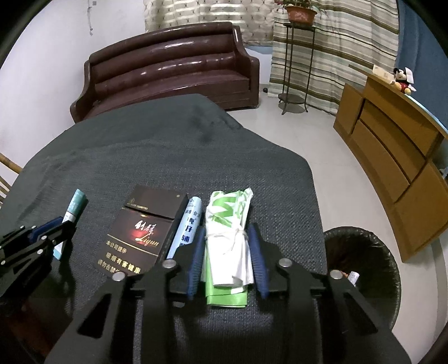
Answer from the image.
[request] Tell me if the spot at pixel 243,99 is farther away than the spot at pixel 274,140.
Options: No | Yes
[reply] Yes
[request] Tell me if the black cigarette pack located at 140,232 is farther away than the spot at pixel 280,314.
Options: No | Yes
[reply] Yes
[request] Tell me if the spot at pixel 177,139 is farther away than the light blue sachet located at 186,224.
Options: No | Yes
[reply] Yes
